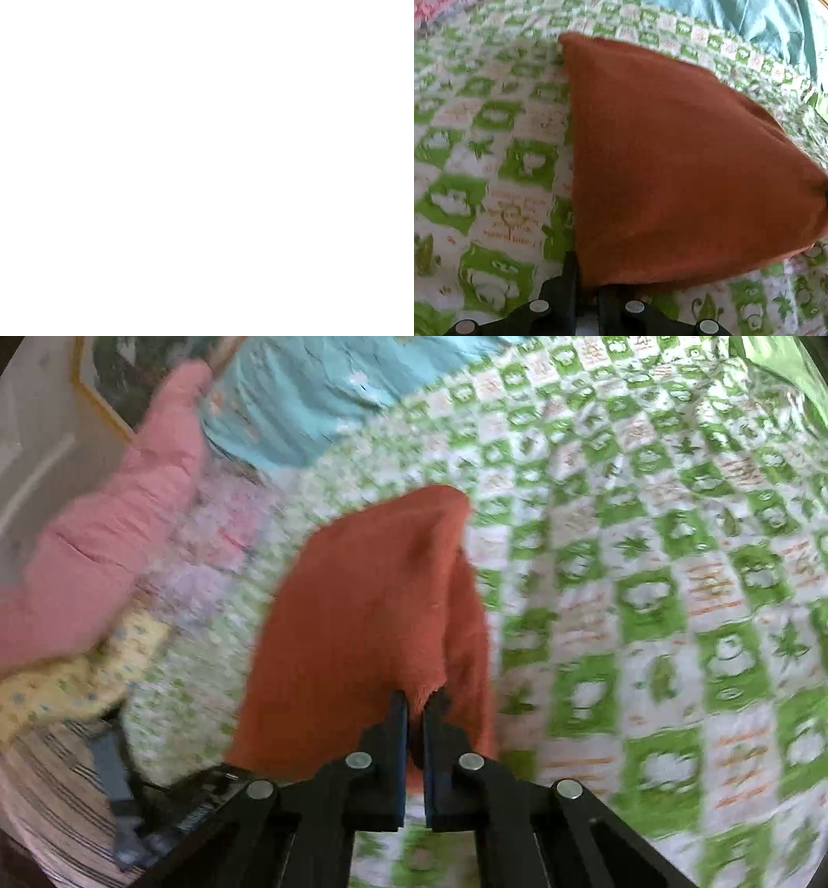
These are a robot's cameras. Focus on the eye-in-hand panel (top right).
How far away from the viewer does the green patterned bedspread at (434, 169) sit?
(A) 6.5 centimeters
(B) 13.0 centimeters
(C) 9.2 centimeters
(B) 13.0 centimeters

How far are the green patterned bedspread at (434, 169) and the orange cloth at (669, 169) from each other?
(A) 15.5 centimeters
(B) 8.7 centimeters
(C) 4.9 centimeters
(A) 15.5 centimeters

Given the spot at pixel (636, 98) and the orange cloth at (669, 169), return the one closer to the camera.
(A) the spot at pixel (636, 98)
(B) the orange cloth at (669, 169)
(B) the orange cloth at (669, 169)

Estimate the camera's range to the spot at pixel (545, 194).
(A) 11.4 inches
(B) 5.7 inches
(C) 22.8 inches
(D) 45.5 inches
(B) 5.7 inches

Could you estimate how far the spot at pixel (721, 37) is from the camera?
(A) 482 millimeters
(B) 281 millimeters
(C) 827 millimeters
(A) 482 millimeters

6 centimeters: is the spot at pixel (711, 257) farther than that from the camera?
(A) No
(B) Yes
(B) Yes

